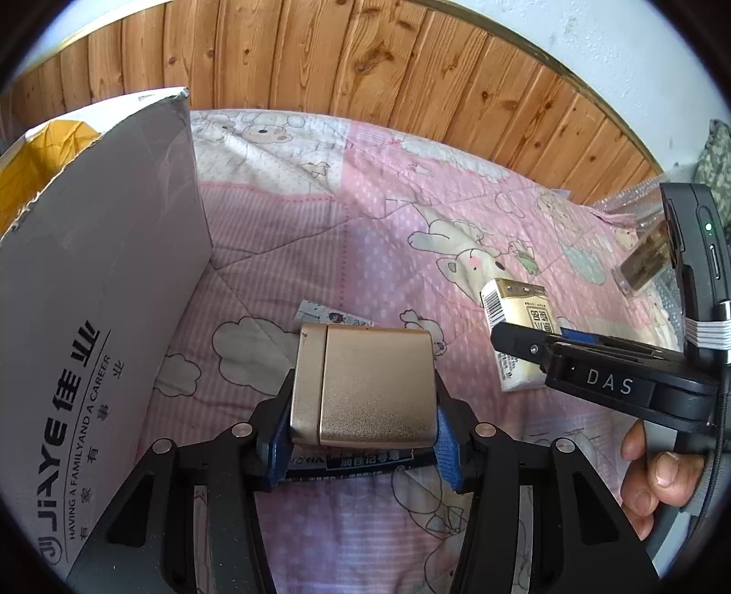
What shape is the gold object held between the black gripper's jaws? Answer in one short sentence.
It is a rectangular box shape with rounded corners.
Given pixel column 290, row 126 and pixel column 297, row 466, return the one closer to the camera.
Pixel column 297, row 466.
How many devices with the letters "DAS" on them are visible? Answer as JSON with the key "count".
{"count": 1}
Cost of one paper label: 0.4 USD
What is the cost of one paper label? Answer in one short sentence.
One paper label costs 0.4 USD.
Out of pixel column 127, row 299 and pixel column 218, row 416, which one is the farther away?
Pixel column 218, row 416.
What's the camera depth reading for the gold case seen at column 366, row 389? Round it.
~0.09 m.
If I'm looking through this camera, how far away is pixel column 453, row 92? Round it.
~0.31 m.
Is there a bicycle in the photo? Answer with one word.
No
